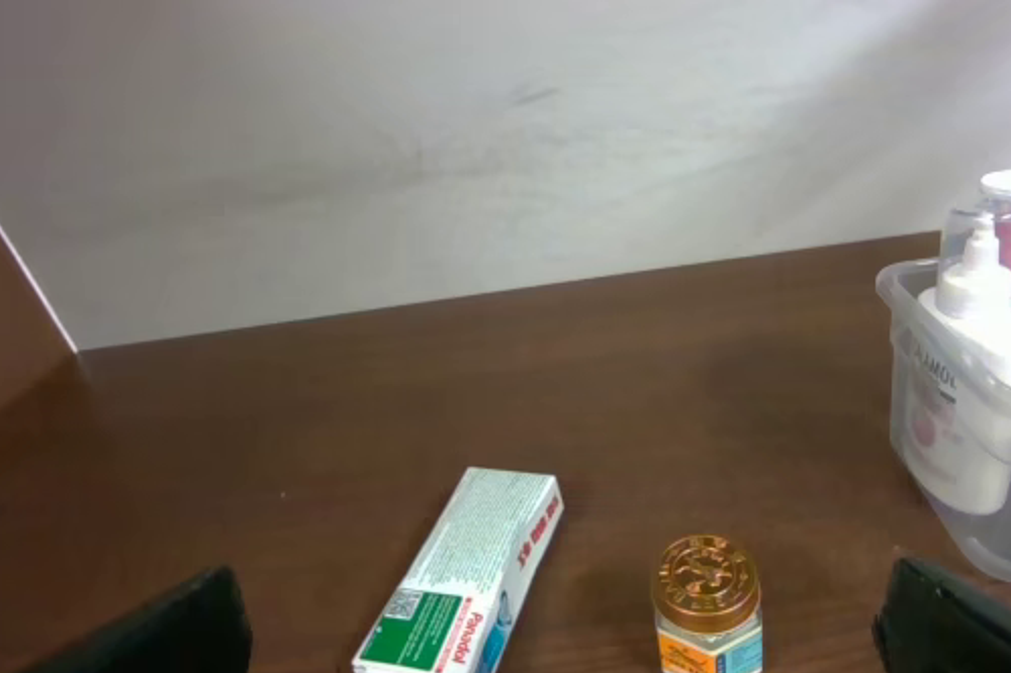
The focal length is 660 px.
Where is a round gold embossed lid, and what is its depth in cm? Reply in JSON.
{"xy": [704, 585], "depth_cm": 23.8}
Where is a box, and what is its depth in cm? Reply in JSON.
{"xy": [427, 659], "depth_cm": 25.7}
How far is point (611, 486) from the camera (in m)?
0.369
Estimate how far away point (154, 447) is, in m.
0.488
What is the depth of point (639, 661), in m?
0.271
